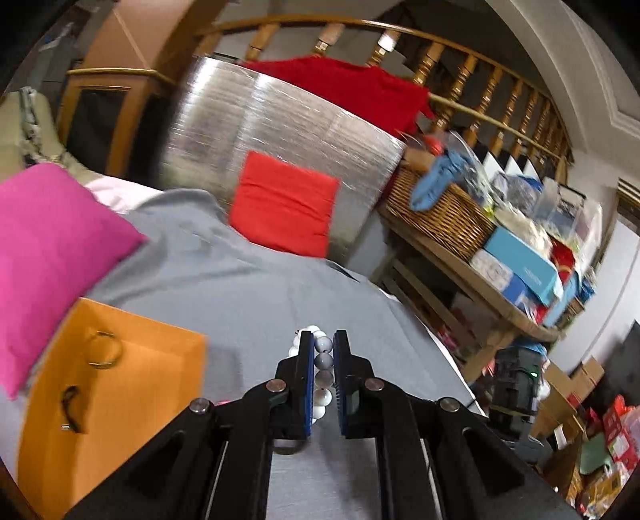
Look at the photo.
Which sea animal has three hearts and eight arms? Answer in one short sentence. The octopus has three hearts and eight arms.
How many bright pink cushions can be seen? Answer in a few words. One pink cushion
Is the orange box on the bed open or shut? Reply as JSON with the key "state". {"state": "open"}
Would you say the red cushion located at x=284, y=204 is behind the spot located at x=444, y=212, depth-wise, from the camera's view? yes
What's the range from the camera to the silver foil panel located at x=288, y=132? 87.6 cm
Which is nearest the camera out of the point at x=272, y=384 and the point at x=493, y=335? the point at x=272, y=384
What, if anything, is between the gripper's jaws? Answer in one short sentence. A loop of white, round beads is between the gripper's jaws.
